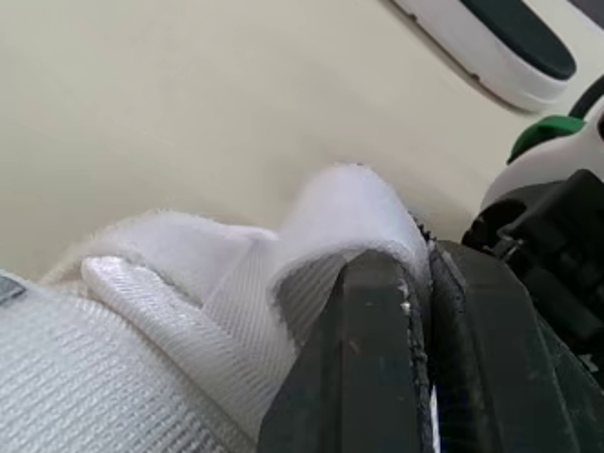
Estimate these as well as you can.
what's the gap in depth from pixel (382,315) to pixel (130,126)
(Unit: cm)
Relative to pixel (382,315), pixel (130,126) is further back by 12.7 cm.
Estimate, in the real 3D scene, the distance from pixel (62,342) to pixel (382,315). (Unit: cm)
Measured point to point, pixel (62,342) and pixel (382,315) are 4.2 cm apart.
Tell me how far into the scene pixel (226,452) sits, measured from the camera. (Unit: cm)
Measured from the camera, pixel (226,452) is 8.8 cm away.
